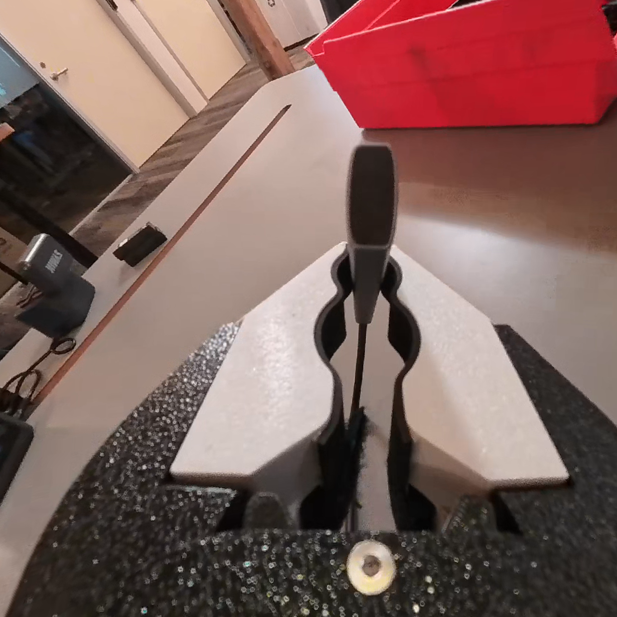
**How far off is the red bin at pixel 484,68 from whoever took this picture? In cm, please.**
28.2

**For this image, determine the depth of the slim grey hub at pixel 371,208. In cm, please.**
7.6

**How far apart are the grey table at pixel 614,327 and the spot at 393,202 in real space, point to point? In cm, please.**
17.1

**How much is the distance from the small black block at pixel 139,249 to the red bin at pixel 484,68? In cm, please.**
44.4

